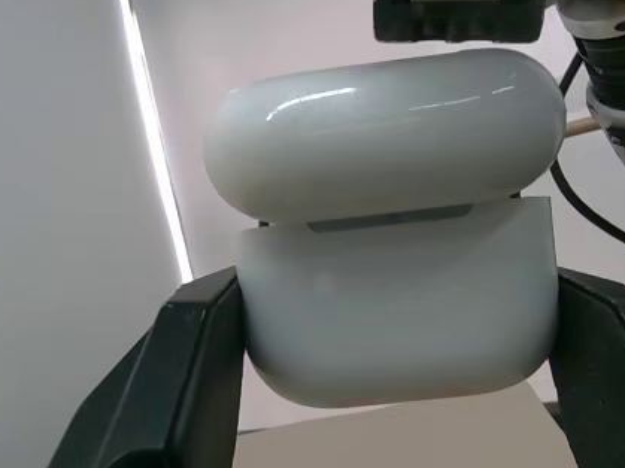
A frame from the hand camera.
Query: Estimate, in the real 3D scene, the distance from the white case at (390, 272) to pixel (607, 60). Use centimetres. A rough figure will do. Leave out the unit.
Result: 21
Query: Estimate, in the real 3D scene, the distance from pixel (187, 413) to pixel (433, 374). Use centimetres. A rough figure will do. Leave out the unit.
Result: 4
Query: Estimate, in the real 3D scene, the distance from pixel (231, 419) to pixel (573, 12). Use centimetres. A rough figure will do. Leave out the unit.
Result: 22
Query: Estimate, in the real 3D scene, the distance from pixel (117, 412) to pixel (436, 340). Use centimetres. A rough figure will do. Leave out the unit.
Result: 5
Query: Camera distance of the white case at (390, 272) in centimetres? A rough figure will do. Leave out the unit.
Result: 9
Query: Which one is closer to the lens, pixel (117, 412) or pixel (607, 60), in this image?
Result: pixel (117, 412)
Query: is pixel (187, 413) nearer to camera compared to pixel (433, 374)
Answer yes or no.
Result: Yes.
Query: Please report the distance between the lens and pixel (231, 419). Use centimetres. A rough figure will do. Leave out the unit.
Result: 9
